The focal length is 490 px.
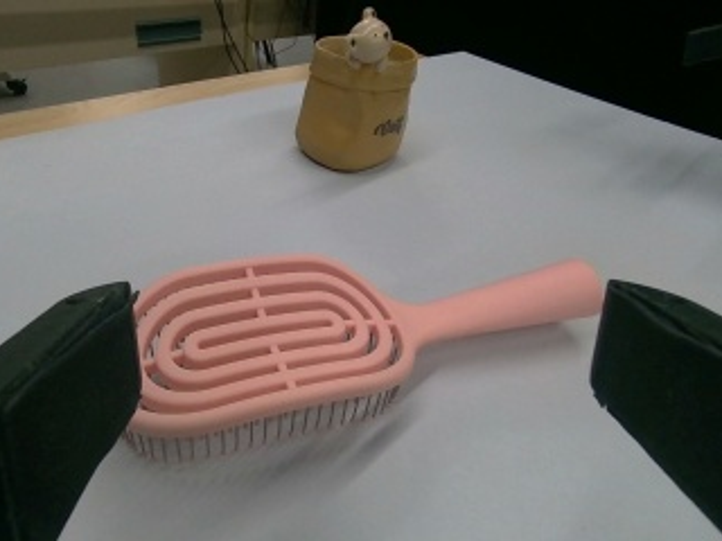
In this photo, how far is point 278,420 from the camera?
16.4cm

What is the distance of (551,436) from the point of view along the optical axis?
0.21 metres

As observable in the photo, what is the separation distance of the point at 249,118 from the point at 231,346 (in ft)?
0.96

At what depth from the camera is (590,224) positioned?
0.36 m

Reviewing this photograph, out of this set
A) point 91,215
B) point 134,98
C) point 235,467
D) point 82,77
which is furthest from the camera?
point 82,77

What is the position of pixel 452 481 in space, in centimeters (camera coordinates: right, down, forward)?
(3.3, 7.8, 18.4)

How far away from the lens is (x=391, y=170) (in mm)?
376

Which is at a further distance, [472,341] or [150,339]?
[472,341]

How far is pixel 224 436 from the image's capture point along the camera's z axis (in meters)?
0.16

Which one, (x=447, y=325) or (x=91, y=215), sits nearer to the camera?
(x=447, y=325)

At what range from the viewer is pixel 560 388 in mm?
230

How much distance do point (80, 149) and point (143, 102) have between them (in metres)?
0.15

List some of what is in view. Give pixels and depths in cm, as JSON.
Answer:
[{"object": "brush", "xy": [287, 339], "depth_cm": 17.9}]

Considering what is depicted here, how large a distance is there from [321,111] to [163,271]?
6.50 inches

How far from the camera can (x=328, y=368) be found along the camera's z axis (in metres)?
0.17

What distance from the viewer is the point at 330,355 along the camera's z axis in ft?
0.58

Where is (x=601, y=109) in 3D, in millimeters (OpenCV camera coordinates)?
(267, -181, 574)

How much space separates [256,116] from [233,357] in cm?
30.3
